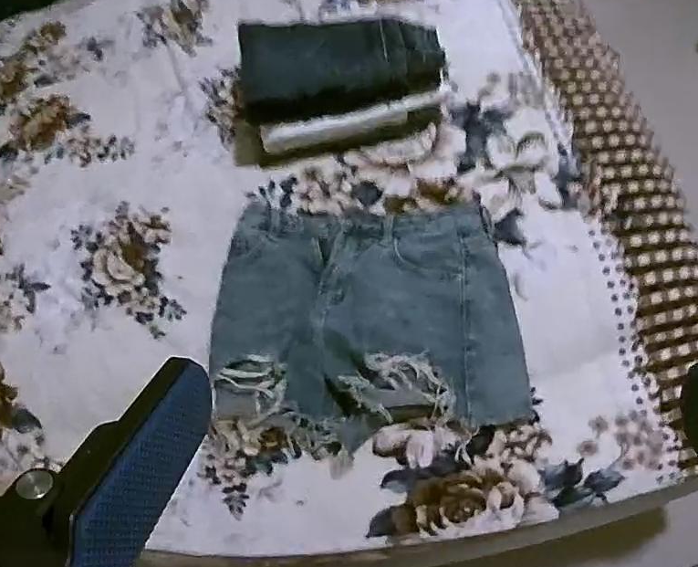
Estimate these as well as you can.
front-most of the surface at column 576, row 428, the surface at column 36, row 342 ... The surface at column 576, row 428
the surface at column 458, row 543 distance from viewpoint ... 63 centimetres
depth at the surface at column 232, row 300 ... 73 centimetres
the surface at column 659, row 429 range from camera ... 62 centimetres
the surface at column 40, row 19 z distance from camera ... 113 centimetres
